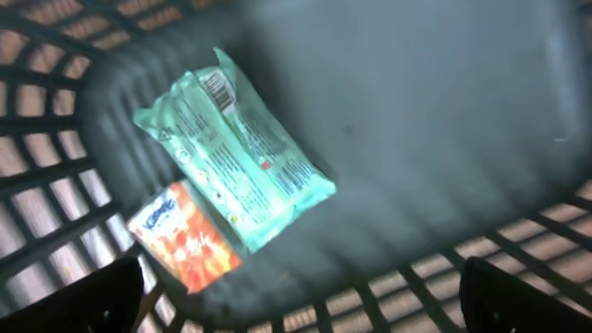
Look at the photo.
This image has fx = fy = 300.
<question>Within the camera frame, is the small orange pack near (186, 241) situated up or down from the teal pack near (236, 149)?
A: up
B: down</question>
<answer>B: down</answer>
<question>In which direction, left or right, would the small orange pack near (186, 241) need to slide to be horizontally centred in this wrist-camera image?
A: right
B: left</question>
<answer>A: right</answer>
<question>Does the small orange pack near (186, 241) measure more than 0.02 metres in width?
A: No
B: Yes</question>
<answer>B: Yes</answer>
